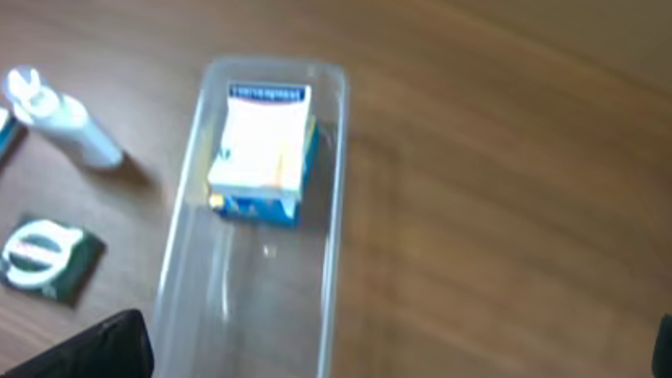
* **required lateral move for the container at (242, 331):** left
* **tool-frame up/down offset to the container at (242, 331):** 0.283 m down
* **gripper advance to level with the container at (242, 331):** 0.293 m
